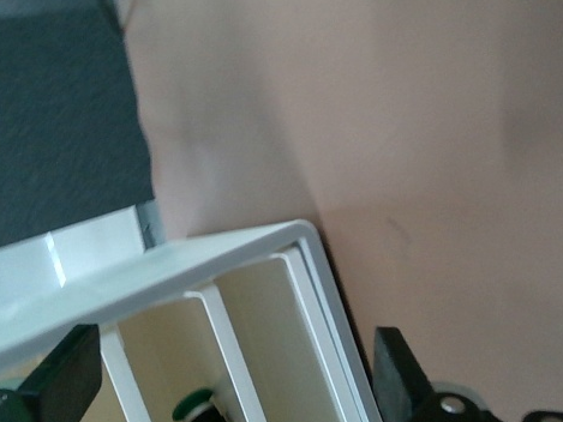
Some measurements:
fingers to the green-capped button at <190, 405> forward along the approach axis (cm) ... 21.1
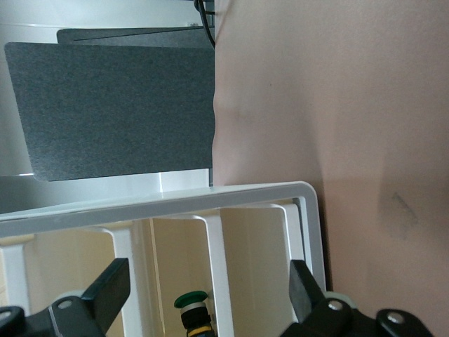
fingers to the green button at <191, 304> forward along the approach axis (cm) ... 13.0
